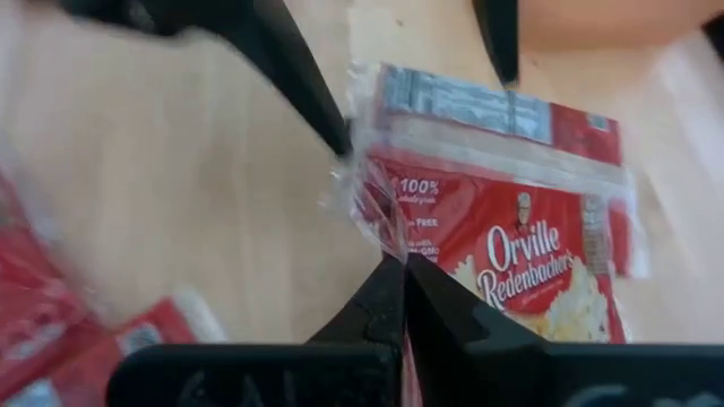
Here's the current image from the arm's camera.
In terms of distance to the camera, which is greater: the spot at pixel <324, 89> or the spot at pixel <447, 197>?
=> spot at pixel <447, 197>
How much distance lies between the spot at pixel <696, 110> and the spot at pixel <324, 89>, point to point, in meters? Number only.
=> 0.294
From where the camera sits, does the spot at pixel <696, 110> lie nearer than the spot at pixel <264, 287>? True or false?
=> False
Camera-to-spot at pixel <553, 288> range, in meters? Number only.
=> 0.191
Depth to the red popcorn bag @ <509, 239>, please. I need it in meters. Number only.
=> 0.195
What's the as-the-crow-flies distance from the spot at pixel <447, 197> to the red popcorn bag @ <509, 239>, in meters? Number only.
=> 0.040
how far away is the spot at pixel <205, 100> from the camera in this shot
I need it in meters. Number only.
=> 0.208
